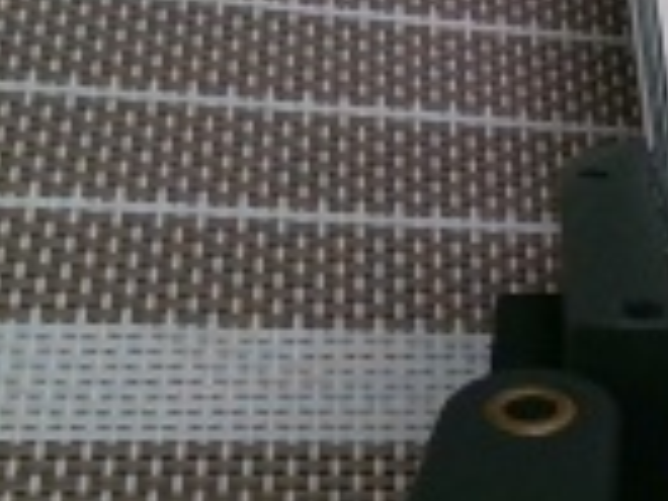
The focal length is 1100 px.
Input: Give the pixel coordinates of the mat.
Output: (22,27)
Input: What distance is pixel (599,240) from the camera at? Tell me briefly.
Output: Relative to the camera, pixel (599,240) sits at a depth of 8.3 cm.
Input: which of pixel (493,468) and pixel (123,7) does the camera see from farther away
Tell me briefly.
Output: Of pixel (493,468) and pixel (123,7), the camera is farther from pixel (123,7).
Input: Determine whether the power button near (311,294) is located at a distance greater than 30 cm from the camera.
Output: There isn't a power button in this view.
